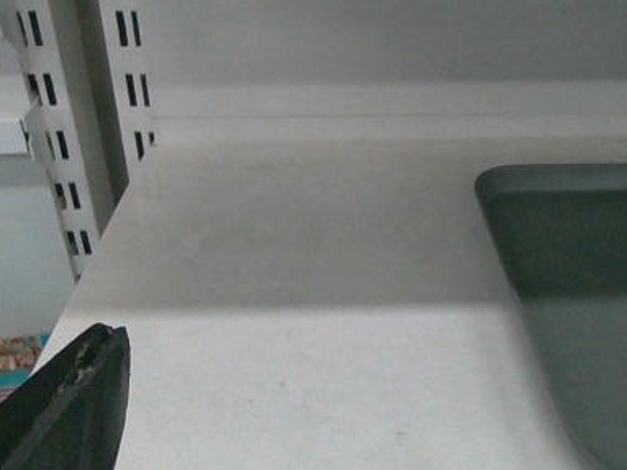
what depth is the surface at (30, 43) at
Use m. Round it.

The estimated depth of the surface at (30, 43) from the camera is 0.49 m.

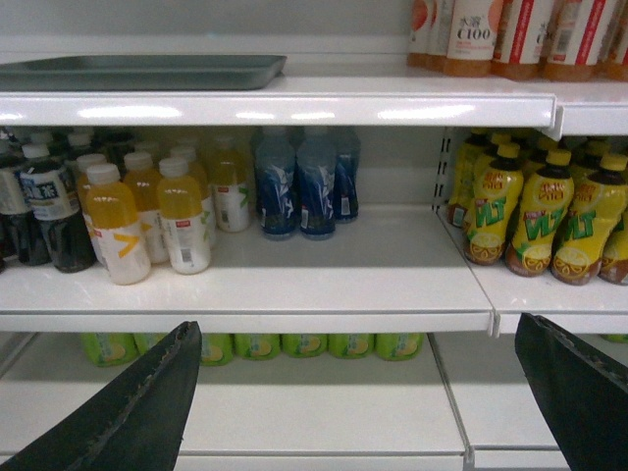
what depth is the surface at (87, 369) at
Use m. Round it.

The estimated depth of the surface at (87, 369) from the camera is 0.80 m.

